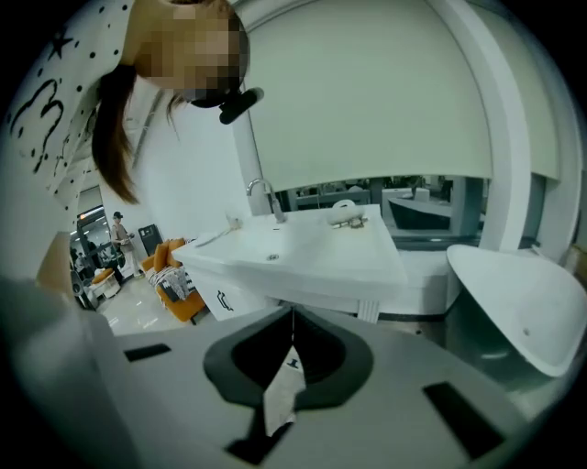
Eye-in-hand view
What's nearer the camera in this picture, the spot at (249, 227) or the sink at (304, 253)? sink at (304, 253)
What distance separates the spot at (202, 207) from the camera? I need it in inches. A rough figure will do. 45
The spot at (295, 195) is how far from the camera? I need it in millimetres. 1480
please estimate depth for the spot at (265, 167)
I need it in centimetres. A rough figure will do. 95
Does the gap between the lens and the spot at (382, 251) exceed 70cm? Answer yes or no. no
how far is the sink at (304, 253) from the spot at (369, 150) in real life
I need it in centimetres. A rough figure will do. 69
